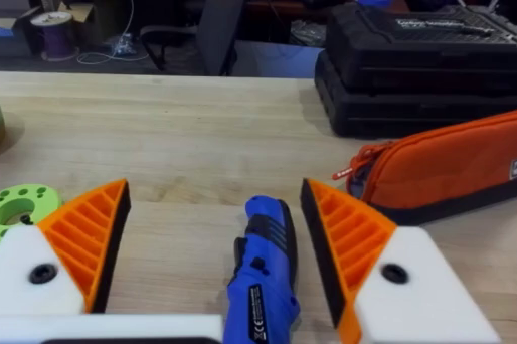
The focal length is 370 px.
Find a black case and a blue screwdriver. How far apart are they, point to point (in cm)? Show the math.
Black case: at (432, 65), depth ≈ 43.7 cm
Blue screwdriver: at (259, 282), depth ≈ 28.1 cm
Difference in the image plane ≈ 30.9 cm
Depth difference = 43.7 - 28.1 = 15.6 cm
Straight-line distance = √(difference in the image plane² + depth difference²) = √(30.9² + 15.6²) = 34.6 cm
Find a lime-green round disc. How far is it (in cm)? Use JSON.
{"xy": [9, 213], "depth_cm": 38.6}
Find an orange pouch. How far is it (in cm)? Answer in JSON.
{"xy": [452, 166], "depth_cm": 34.9}
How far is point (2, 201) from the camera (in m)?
0.381
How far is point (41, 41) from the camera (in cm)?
299.9
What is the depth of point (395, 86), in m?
0.454
